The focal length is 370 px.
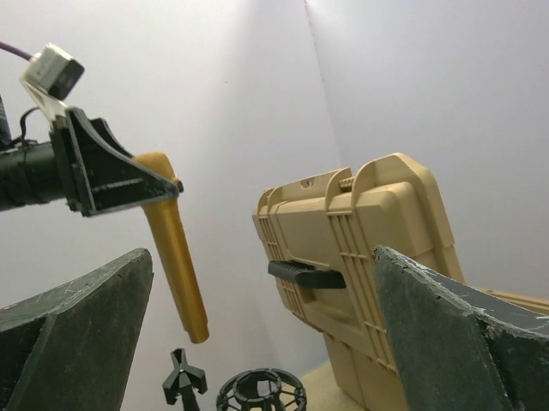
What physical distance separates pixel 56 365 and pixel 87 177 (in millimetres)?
296

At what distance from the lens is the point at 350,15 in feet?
2.94

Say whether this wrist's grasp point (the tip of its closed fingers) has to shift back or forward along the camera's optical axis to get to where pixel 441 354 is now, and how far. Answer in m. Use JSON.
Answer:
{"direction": "back", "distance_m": 0.056}

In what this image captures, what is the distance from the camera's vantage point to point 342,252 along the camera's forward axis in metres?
0.42

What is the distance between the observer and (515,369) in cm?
6.5

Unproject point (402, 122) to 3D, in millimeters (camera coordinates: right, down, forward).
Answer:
(281, -182, 830)

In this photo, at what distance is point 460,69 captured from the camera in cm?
70.5

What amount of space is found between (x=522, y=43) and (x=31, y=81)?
70.4cm

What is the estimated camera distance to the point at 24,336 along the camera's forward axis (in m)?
0.07

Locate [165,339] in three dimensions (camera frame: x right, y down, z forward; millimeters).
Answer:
(-225, 275, 752)

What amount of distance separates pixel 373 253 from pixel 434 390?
0.27 m

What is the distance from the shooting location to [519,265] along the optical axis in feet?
2.25

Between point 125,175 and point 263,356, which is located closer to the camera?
point 125,175

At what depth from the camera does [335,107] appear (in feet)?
3.27

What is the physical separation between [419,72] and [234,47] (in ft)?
1.42

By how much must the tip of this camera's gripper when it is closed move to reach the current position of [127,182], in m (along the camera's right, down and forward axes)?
(-0.133, -0.050, 0.201)

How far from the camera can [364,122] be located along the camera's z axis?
92.1cm

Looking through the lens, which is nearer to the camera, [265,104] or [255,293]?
[255,293]

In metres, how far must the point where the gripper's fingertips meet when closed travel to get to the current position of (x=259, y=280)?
0.74

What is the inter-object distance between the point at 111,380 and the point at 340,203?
0.31 meters

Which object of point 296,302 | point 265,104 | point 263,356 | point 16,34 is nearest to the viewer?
point 296,302

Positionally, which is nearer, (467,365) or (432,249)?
(467,365)

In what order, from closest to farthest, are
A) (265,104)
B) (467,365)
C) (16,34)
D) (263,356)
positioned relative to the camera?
1. (467,365)
2. (16,34)
3. (263,356)
4. (265,104)

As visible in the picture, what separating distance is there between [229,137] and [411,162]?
0.60m

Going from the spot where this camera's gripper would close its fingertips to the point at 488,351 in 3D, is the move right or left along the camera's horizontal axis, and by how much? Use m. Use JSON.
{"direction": "right", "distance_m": 0.048}

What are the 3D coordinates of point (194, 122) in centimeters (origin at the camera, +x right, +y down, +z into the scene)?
(-18.2, -18.8, 83.7)

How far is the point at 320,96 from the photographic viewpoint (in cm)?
101.7
